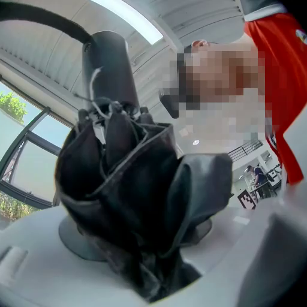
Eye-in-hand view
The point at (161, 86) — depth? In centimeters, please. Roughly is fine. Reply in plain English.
Approximately 150 cm.
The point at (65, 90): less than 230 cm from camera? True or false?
True.
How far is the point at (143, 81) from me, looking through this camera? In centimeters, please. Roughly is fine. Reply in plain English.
Estimated at 135 cm.
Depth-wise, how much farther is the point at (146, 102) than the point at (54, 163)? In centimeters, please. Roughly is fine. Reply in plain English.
83 cm behind.
